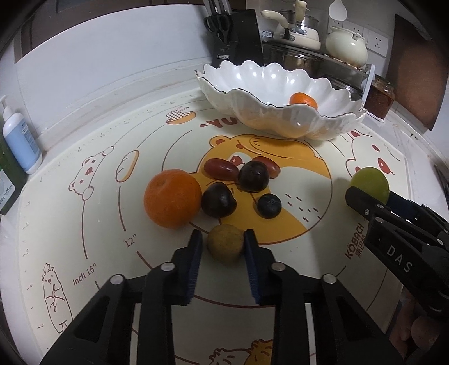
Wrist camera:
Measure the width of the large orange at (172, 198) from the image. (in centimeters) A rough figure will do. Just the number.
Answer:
4
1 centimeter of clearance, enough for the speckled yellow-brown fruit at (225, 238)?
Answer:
no
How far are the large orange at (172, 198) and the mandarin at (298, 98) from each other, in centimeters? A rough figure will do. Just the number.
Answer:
24
